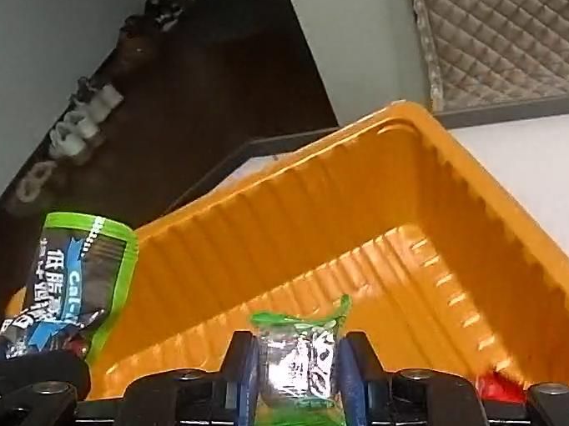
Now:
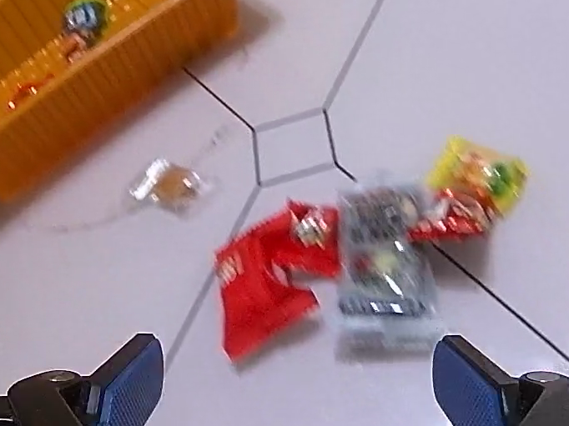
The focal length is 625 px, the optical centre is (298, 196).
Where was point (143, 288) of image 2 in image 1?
out of view
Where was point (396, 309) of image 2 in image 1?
out of view
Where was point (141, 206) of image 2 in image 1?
out of view
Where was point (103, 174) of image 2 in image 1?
out of view
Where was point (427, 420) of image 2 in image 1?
out of view
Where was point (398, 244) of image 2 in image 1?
out of view
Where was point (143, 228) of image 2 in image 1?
out of view
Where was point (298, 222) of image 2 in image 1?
out of view
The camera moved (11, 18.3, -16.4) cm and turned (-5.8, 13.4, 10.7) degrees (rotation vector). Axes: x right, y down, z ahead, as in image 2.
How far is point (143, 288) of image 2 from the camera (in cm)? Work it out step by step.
In image 1: out of view, so can't triangulate
Depth by eye ≈ 33.1 cm
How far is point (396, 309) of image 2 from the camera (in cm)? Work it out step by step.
In image 1: out of view, so can't triangulate
Depth by eye ≈ 25.5 cm
